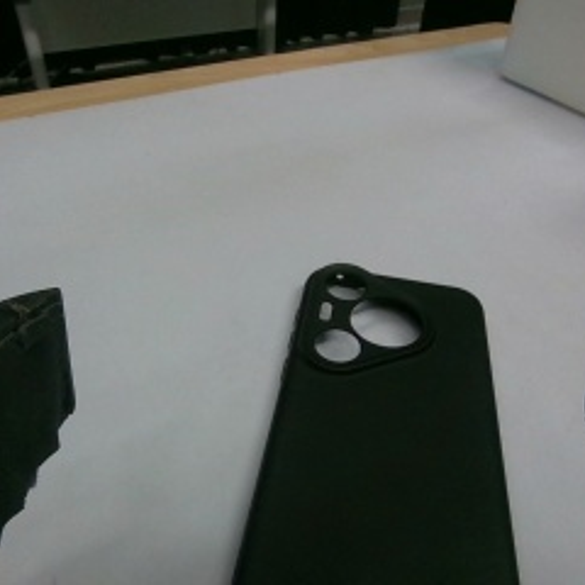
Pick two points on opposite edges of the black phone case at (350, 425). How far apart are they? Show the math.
Real span ≈ 7.6 cm
Endpoints: (271, 425), (496, 425)
Span in pixels = 496 − 271 = 225 px
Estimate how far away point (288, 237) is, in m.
0.27
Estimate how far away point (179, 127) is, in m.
0.36
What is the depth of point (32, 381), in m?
0.08
